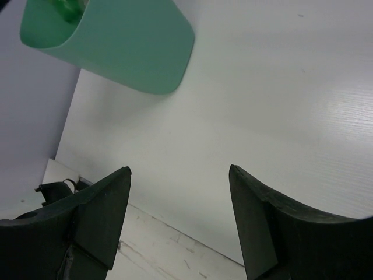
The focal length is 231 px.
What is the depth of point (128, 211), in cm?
54.3
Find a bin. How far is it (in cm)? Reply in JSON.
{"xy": [134, 41], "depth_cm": 36.9}
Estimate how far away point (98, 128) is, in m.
0.651
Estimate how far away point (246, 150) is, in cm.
41.9
